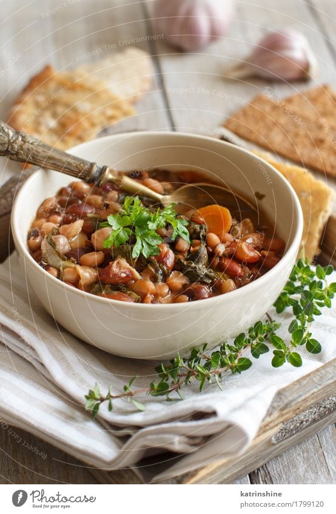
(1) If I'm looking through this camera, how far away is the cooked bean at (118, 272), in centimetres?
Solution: About 41.5 centimetres.
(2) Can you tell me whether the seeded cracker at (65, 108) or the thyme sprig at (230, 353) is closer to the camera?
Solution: The thyme sprig, it seems.
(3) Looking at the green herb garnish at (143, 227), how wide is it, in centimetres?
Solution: About 4.4 centimetres, judging by the image.
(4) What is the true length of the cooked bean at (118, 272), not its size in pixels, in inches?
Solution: About 0.7 inches, I think.
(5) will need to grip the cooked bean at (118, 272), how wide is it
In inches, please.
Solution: The cooked bean at (118, 272): about 0.5 inches.
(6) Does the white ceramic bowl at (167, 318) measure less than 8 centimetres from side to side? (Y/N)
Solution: N.
